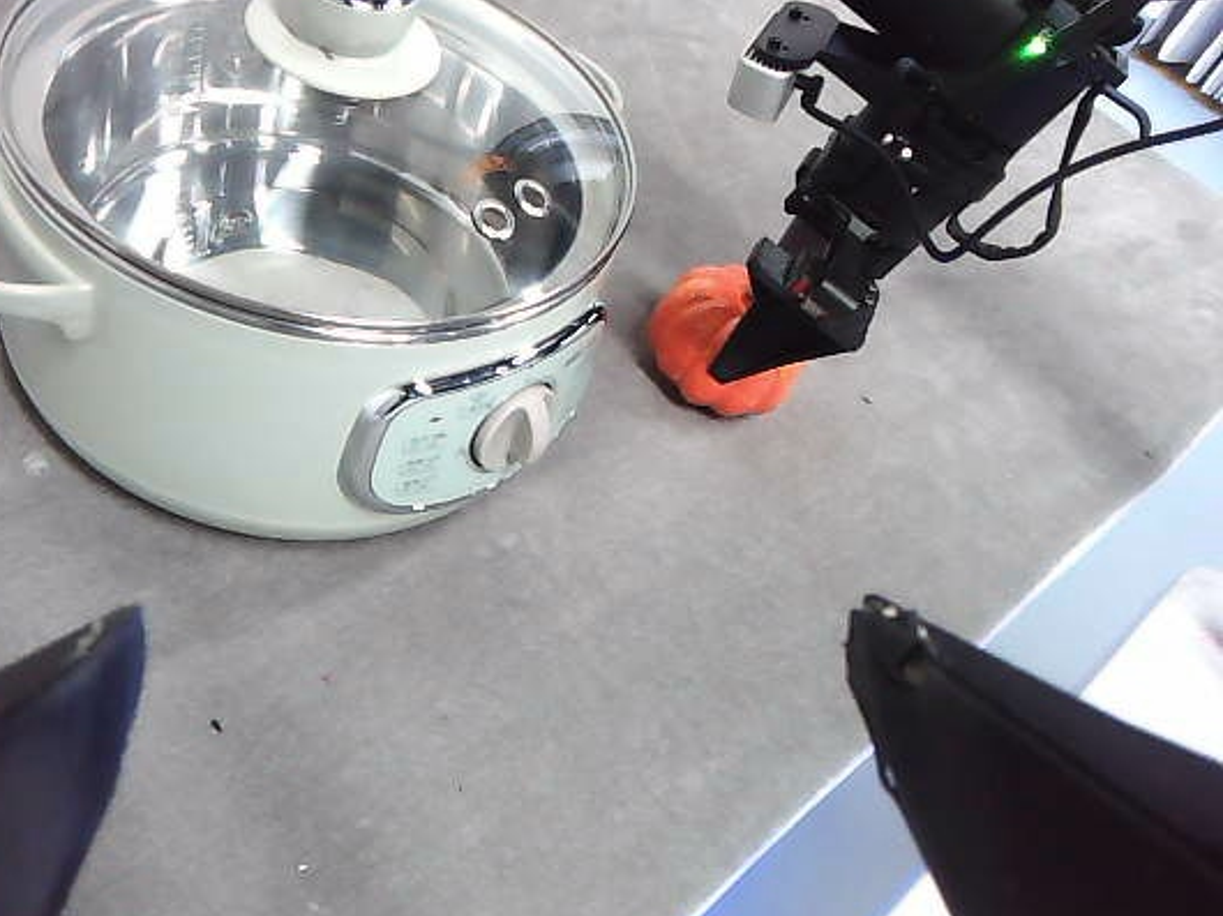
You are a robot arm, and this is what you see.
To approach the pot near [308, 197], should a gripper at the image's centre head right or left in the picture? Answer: Left
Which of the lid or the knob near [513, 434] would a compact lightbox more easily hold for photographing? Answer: The knob
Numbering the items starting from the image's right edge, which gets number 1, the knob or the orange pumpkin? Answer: The orange pumpkin
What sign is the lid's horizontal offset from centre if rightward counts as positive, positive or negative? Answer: Negative
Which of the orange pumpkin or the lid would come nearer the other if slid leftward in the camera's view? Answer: The orange pumpkin
